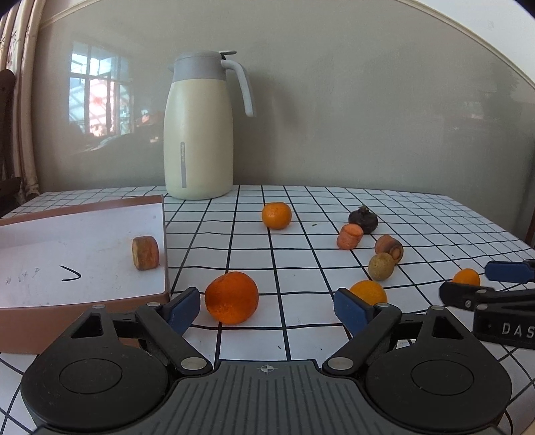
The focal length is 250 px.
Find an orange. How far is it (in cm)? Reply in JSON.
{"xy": [231, 297], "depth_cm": 16.4}
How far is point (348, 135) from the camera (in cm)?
53.7
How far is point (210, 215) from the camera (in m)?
0.371
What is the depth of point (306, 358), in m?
0.150
